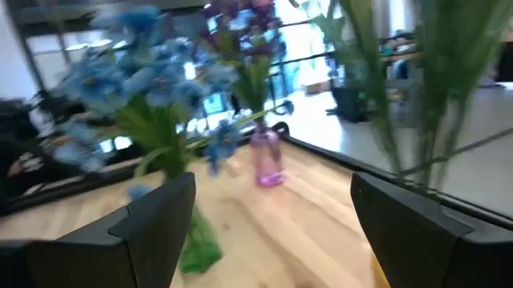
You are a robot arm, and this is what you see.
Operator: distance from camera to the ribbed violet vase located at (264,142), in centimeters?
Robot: about 51.3 centimeters
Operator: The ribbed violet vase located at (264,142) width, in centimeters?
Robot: about 5.5 centimeters
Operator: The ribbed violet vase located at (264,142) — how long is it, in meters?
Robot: about 0.126 meters
